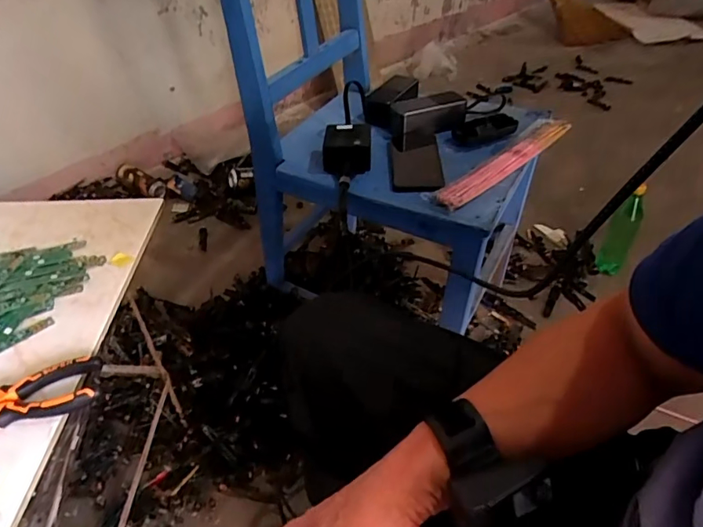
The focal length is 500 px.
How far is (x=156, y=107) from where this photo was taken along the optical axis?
1331mm

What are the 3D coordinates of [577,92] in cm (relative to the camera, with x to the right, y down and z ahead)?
(61.6, -46.7, 137.9)

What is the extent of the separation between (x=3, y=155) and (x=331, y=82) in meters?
0.857

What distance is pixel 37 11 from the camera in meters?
1.090

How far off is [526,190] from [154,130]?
99.7 cm

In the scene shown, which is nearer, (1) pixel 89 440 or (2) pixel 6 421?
(2) pixel 6 421

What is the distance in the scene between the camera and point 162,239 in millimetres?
1207

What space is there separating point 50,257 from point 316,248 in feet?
2.118

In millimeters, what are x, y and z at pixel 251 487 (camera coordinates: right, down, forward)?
(-164, 365, 809)

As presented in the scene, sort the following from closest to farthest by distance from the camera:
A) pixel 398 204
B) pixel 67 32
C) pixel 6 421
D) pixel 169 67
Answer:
1. pixel 6 421
2. pixel 398 204
3. pixel 67 32
4. pixel 169 67

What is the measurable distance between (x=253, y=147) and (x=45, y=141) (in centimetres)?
77.6

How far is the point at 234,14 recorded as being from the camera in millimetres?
698

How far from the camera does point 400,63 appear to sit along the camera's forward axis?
143.3cm

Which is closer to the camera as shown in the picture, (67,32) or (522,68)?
(67,32)

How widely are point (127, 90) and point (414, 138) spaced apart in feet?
2.909

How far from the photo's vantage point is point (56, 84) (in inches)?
47.35

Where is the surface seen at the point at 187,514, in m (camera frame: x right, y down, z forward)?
(-0.260, 0.397, 0.780)

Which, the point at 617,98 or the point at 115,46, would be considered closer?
the point at 115,46

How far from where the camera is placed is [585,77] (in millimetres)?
1372

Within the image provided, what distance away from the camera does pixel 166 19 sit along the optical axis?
124.3cm

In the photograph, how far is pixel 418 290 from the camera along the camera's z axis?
106.9 cm

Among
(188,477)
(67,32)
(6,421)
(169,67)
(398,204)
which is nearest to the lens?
(6,421)

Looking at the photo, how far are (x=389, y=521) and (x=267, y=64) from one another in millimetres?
1352
